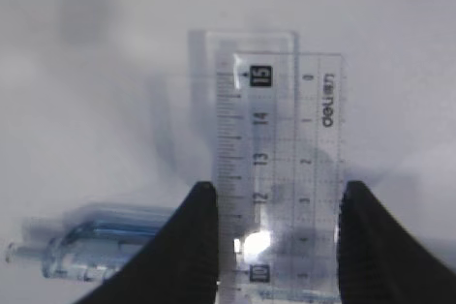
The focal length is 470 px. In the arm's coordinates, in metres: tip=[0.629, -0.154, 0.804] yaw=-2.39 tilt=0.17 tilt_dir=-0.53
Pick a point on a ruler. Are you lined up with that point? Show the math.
Ruler: pixel (279, 172)
Spot straight below the gripper: (276, 186)
Error right in the image ~ 0.001 m
Error up in the image ~ 0.004 m
Image right, in the arm's axes = (cos(yaw), sin(yaw)) = (cos(-2.39), sin(-2.39)) = (-0.731, -0.683)
Image up, in the arm's axes = (-sin(yaw), cos(yaw)) = (0.683, -0.731)
Move = error right * image right + error up * image up = 0.001 * (-0.731, -0.683) + 0.004 * (0.683, -0.731) = (0.002, -0.004) m
Target = tip + move = (0.629, -0.154) + (0.002, -0.004) = (0.631, -0.158) m
Distance to move = sqrt(0.002**2 + (-0.004)**2) = 0.004 m
Lined up (within 0.02 m)? 0.004 < 0.02, so yes
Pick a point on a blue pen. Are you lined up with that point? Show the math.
Blue pen: pixel (96, 244)
Spot straight below the gripper: (276, 186)
Error right in the image ~ -0.052 m
Error up in the image ~ -0.020 m
Image right, in the arm's axes = (cos(yaw), sin(yaw)) = (cos(-2.39), sin(-2.39)) = (-0.731, -0.683)
Image up, in the arm's axes = (-sin(yaw), cos(yaw)) = (0.683, -0.731)
Move = error right * image right + error up * image up = -0.052 * (-0.731, -0.683) + (-0.020) * (0.683, -0.731) = (0.024, 0.050) m
Target = tip + move = (0.629, -0.154) + (0.024, 0.050) = (0.653, -0.104) m
Distance to move = sqrt(0.024**2 + 0.050**2) = 0.055 m
Lined up (within 0.02 m)? 0.055 >= 0.02, so no
